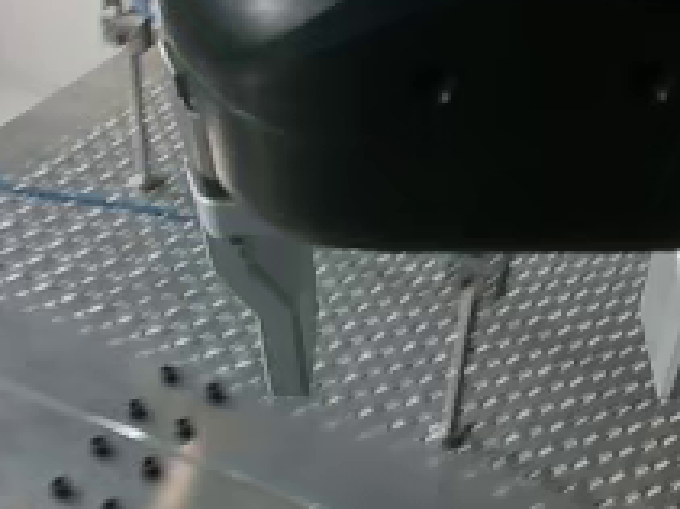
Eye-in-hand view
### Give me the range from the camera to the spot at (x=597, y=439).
Maybe 21.0 inches.

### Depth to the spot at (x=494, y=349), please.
23.1 inches or so.

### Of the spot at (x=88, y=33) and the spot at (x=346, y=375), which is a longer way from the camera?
It's the spot at (x=88, y=33).

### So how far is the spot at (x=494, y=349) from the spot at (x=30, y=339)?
Best guess: 10.7 inches.

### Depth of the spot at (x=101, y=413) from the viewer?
Looks like 21.1 inches.

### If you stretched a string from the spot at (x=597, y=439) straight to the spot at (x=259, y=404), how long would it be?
Around 7.5 inches, point to point.

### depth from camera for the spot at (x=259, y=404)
It's 21.4 inches away.

